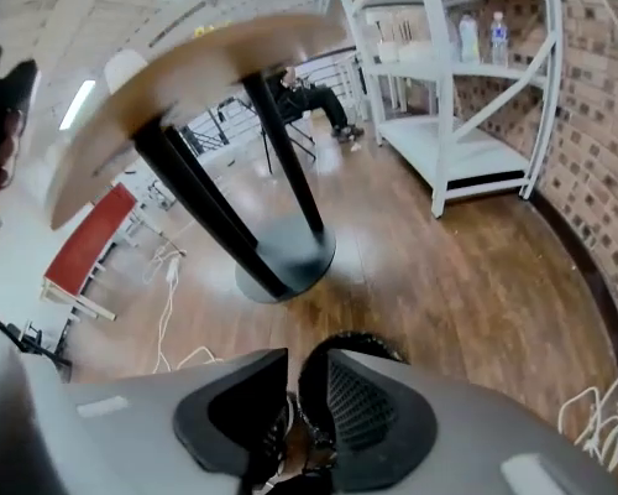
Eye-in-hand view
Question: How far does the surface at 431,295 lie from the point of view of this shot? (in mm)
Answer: It's about 533 millimetres away.

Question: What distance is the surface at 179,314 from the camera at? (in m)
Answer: 0.858 metres or so.

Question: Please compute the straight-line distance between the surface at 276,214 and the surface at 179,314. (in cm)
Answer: roughly 79.6 centimetres

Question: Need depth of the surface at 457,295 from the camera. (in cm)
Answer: 49.9 centimetres, roughly.

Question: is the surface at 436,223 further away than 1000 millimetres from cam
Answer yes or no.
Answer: No.

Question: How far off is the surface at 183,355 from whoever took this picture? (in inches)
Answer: Around 26.7 inches.

